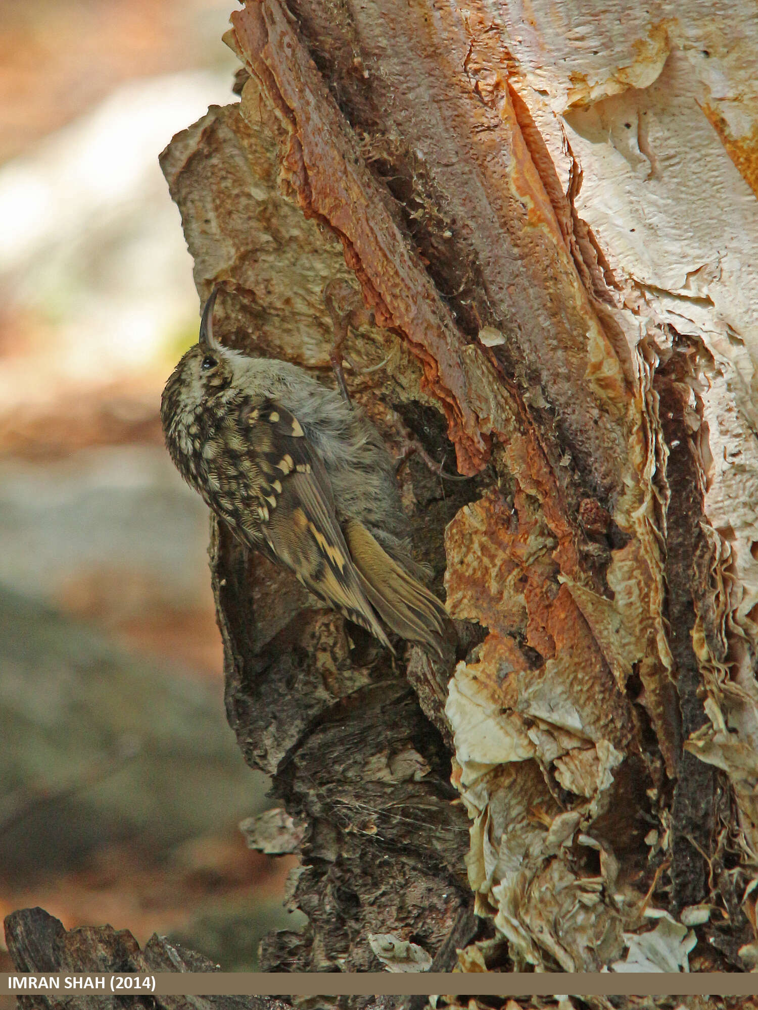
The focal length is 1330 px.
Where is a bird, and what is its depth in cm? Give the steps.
Pixel: (300, 483)
Opposite edges: (188, 352), (442, 655)
Apparent span = √((442 − 188)² + (655 − 352)²) = 395 px
Real span ≈ 11.0 cm
Distance from the camera = focal length × real span ÷ apparent span = 1330 × 11.0 ÷ 395 = 37.0 cm
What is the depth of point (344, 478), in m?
0.375
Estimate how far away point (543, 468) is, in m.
0.293
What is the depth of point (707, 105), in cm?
27.1
